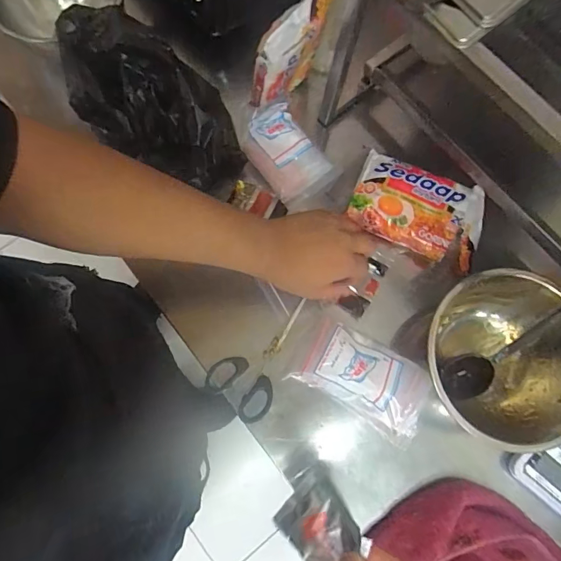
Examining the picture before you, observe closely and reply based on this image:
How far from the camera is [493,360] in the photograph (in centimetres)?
43.5

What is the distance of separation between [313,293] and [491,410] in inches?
9.21

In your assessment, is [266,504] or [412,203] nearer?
[412,203]

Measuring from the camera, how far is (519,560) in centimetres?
41.5

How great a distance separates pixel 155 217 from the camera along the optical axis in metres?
0.33

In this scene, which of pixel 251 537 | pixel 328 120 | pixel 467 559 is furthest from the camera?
pixel 251 537

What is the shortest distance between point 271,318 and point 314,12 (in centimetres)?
33.4

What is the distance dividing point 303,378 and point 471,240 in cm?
25.6

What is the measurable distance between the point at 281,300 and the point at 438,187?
0.23 metres

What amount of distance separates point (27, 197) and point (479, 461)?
551mm

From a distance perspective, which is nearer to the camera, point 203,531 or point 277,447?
point 277,447

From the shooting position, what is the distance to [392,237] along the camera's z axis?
0.50m

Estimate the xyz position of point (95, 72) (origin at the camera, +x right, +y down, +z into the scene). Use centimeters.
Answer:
(-20.1, -22.7, 46.0)

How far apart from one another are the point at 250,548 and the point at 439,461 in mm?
929

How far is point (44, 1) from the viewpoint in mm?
543

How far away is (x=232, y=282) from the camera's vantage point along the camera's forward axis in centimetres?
58.7

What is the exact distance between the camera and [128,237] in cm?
33.3

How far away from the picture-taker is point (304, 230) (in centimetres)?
40.6

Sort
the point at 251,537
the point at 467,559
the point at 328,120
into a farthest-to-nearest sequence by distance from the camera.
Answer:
1. the point at 251,537
2. the point at 328,120
3. the point at 467,559

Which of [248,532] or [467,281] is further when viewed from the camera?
[248,532]

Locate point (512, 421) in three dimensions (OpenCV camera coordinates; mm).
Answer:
(247, 150, 448)

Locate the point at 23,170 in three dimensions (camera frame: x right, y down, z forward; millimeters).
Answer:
(-171, -74, 280)

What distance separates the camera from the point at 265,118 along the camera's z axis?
0.51 metres
